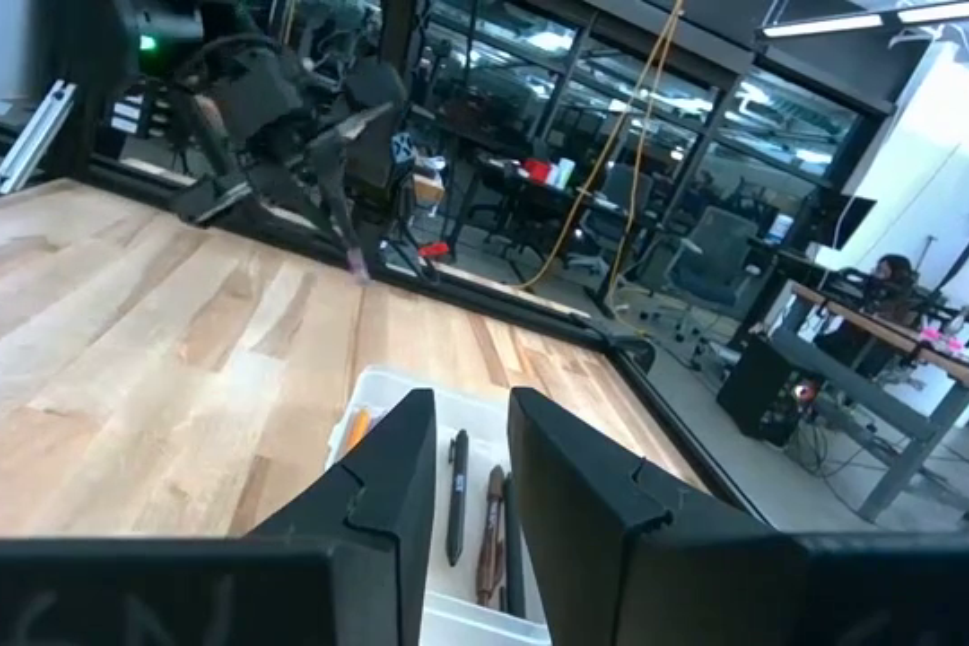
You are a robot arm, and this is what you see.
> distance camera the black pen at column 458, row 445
17.7 inches
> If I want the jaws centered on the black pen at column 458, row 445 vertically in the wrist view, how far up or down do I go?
down 7.6 inches
